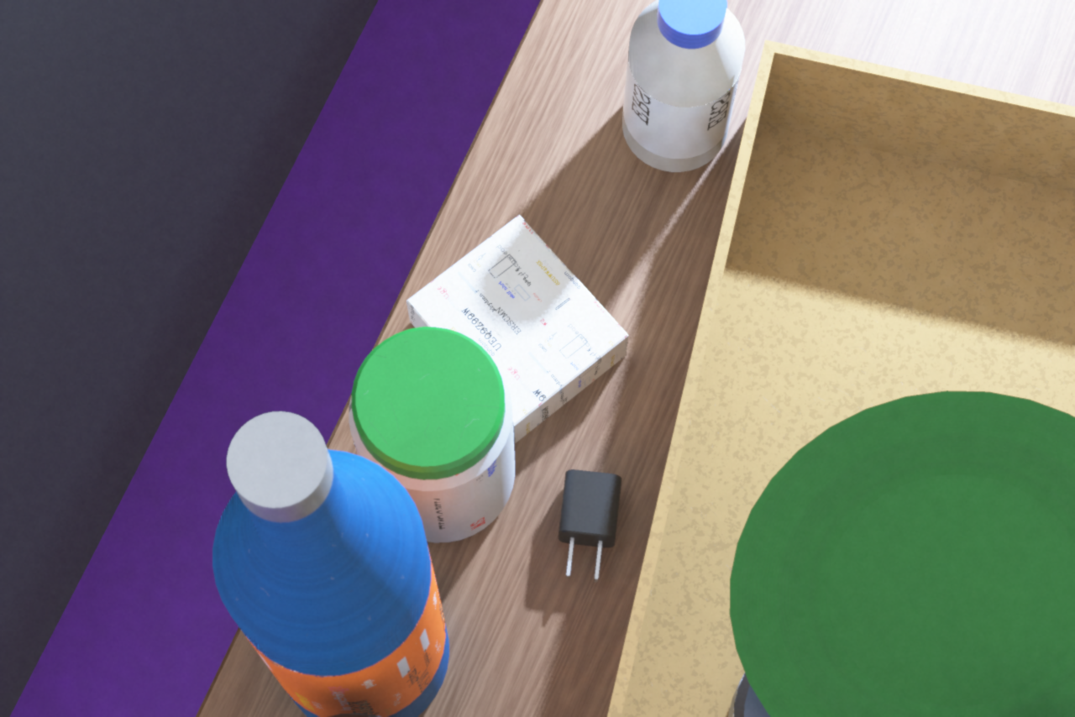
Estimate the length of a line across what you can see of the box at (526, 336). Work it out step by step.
Physical size ≈ 8.2 cm
Edges: (460, 260), (576, 394)
Apparent size = sqrt((576 - 460)^2 + (394 - 260)^2) = 177 px
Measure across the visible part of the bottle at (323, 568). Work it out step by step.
Physical size ≈ 7.4 cm
Edges: (219, 592), (426, 545)
Apparent size = sqrt((426 - 219)^2 + (592 - 545)^2) = 212 px
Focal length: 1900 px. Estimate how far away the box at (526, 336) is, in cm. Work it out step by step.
Distance from the camera = focal length * physical size / apparent size = 1900 * 8.2 / 177 = 88.0 cm
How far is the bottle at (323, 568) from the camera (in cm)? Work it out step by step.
Distance from the camera = focal length * physical size / apparent size = 1900 * 7.4 / 212 = 66.3 cm
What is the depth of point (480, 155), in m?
0.933
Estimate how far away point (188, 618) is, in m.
1.628
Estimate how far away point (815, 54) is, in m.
0.867
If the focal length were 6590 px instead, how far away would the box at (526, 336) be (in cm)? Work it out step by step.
Distance from the camera = focal length * physical size / apparent size = 6590 * 8.2 / 177 = 305.3 cm
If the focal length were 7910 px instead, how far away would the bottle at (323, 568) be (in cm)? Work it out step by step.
Distance from the camera = focal length * physical size / apparent size = 7910 * 7.4 / 212 = 276.1 cm
